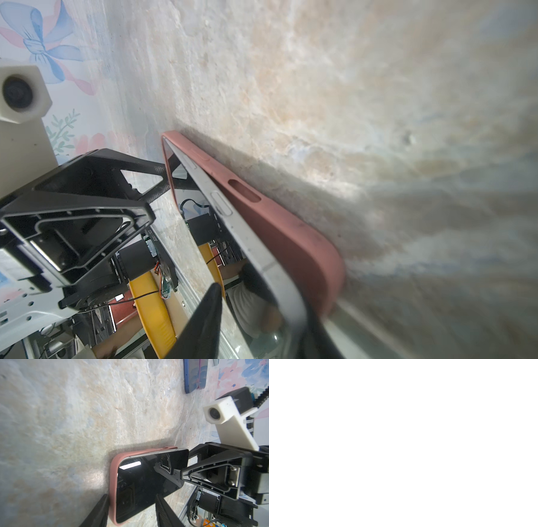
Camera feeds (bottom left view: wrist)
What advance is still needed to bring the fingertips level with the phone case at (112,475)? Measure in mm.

8 mm.

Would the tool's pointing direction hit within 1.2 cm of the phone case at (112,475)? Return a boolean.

False

